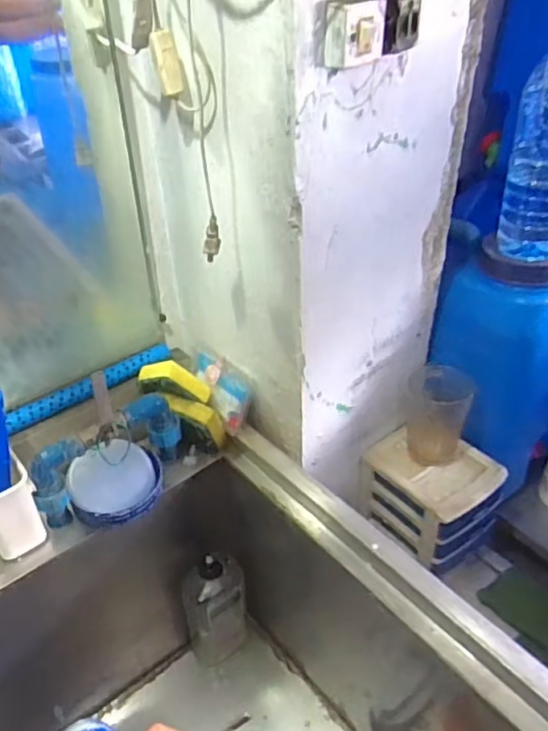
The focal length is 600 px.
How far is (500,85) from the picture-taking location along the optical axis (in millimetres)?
1013

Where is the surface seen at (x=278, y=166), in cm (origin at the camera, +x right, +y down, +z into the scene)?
(0.3, -18.8, 58.5)

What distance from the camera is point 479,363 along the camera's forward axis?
0.88m

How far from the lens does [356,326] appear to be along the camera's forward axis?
757 mm

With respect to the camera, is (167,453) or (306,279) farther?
(167,453)

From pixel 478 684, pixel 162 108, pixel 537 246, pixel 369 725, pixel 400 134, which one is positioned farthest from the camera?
pixel 369 725

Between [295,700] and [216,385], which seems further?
[295,700]

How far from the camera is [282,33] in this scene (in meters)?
0.51

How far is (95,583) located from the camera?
3.237 feet

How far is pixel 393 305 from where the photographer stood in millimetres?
788

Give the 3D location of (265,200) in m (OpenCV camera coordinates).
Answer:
(-0.010, -0.168, 0.632)

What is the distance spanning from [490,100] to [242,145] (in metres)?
0.61

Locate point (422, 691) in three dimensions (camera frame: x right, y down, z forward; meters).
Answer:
(0.245, 0.543, 0.983)

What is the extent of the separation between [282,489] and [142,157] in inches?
17.90

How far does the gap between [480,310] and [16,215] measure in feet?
3.27

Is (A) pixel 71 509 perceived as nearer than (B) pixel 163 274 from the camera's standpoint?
Yes

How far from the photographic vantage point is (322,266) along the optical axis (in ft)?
2.15

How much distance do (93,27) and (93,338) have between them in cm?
37.7

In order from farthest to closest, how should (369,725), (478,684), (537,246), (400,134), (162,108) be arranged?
1. (369,725)
2. (537,246)
3. (162,108)
4. (400,134)
5. (478,684)

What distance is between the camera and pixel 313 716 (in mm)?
935

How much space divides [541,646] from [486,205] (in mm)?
679

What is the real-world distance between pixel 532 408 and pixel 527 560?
266 millimetres

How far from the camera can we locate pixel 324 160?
58.4 cm
